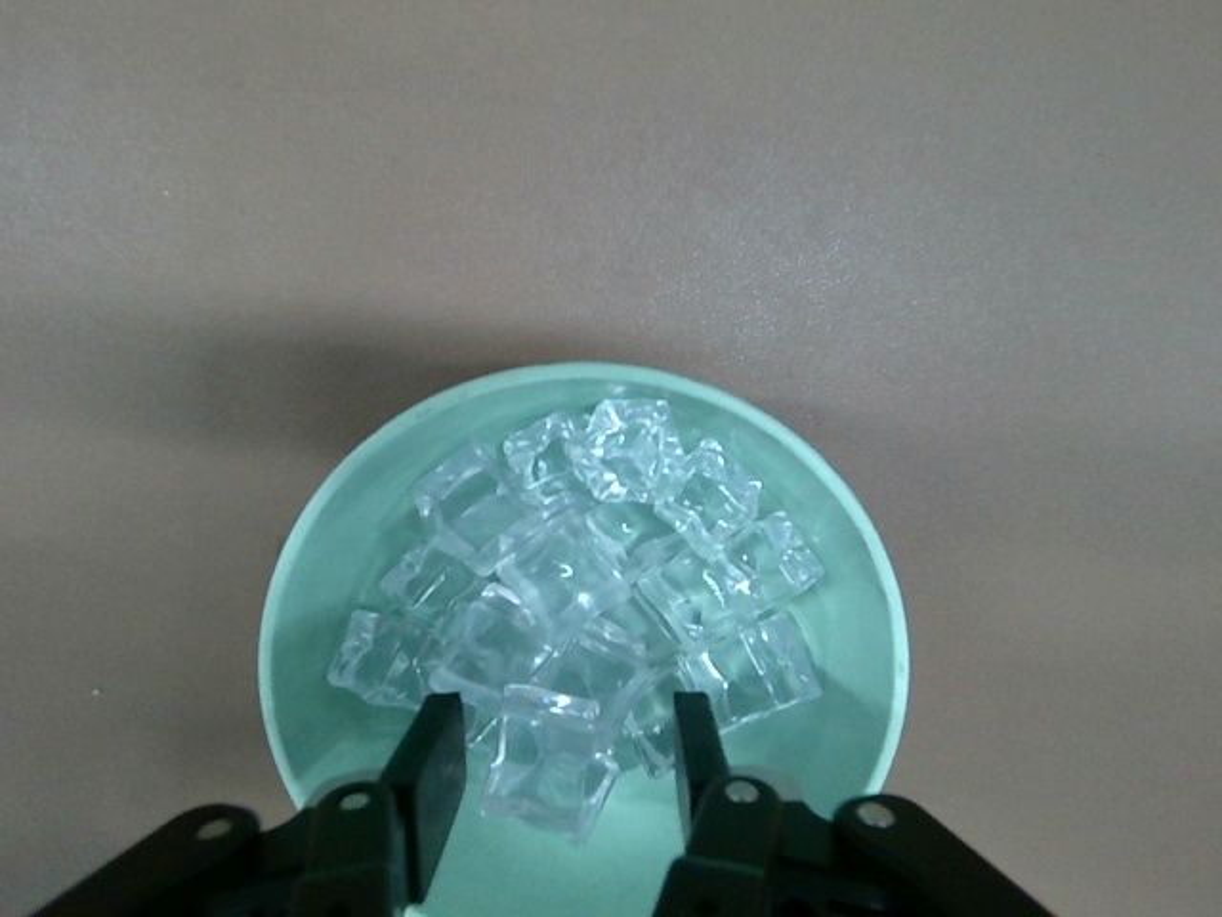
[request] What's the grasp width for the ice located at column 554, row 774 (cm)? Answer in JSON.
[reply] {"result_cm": 2.9}
